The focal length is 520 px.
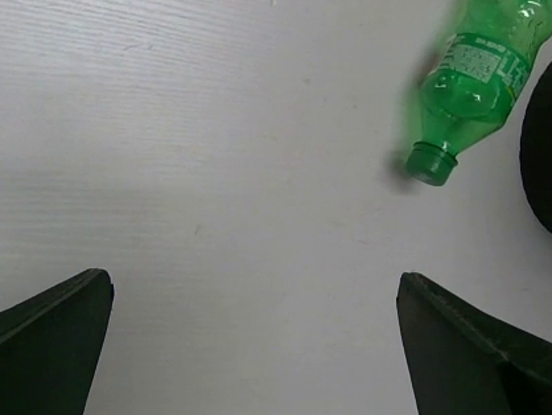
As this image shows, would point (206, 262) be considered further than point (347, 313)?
No

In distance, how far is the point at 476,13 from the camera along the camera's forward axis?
35.3cm

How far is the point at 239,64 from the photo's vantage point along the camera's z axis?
1.060 ft

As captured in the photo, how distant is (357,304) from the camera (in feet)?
1.256

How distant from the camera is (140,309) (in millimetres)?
319

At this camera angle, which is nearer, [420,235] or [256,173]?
[256,173]

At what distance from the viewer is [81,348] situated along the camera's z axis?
127 mm

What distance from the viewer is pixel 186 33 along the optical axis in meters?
0.308

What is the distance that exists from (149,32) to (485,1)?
0.732 ft

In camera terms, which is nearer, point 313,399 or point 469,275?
point 313,399

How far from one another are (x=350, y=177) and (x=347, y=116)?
0.042 m

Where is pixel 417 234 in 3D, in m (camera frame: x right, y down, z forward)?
(0.108, 0.021, 0.396)

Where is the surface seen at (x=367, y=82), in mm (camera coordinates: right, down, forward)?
(63, -86, 361)

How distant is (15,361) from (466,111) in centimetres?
31.4

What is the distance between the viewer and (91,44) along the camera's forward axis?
0.289 metres

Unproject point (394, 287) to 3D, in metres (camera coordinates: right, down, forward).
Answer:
(0.090, 0.061, 0.394)

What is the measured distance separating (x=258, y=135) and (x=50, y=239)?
0.459 feet

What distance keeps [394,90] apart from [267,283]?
0.533 ft

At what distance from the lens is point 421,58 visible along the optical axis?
37.7cm

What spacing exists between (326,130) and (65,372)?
265 millimetres

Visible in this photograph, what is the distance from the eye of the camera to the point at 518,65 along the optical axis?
337 millimetres

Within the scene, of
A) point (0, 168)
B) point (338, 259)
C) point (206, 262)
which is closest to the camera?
point (0, 168)

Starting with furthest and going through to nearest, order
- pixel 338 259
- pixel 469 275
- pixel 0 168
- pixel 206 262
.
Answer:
pixel 469 275 → pixel 338 259 → pixel 206 262 → pixel 0 168
